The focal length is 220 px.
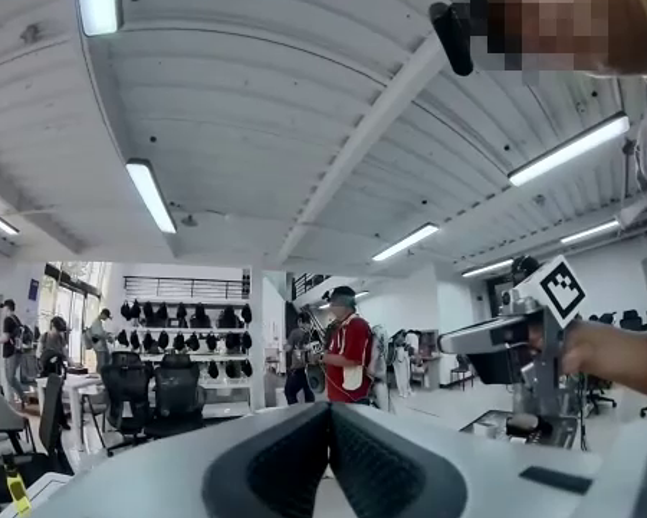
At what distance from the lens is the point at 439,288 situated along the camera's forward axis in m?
4.48

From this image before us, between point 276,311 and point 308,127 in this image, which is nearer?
point 308,127

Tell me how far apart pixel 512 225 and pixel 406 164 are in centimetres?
256.3

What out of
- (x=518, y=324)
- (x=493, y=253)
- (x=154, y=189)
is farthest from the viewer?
(x=493, y=253)

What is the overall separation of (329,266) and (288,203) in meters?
2.18

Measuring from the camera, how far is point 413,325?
15.359ft

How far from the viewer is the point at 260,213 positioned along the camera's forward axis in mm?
2882

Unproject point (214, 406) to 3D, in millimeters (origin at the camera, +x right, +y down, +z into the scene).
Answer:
(-1749, 2268, 2719)

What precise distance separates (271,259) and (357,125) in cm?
302.9

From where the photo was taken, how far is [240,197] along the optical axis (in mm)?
2522

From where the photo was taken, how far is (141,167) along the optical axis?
1379 mm

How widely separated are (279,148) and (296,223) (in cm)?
123.0

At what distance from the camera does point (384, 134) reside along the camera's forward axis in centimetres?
179.2

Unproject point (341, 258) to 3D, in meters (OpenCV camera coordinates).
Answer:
(0.374, -0.020, 4.545)

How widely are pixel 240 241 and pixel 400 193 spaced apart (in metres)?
2.56

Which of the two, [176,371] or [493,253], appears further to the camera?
[493,253]

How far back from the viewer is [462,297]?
476.6 centimetres

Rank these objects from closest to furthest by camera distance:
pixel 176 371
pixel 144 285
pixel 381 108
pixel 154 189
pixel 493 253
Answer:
pixel 381 108
pixel 154 189
pixel 176 371
pixel 493 253
pixel 144 285

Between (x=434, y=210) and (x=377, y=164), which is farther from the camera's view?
(x=434, y=210)

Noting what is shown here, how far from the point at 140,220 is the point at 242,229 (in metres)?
1.47

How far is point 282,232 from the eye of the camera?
340.0 cm

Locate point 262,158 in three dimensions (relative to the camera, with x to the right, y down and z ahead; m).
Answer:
(-0.574, -0.967, 2.012)

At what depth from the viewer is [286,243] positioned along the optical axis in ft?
11.89
